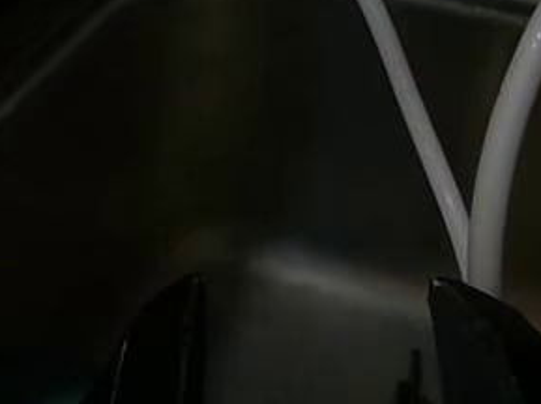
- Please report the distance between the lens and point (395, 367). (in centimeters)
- 43 cm
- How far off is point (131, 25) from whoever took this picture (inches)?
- 13 in
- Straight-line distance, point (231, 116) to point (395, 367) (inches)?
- 7 in
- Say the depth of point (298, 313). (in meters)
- 0.44 m
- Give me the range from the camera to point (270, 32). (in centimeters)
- 36 cm
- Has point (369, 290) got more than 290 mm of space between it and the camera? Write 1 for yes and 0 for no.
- 1
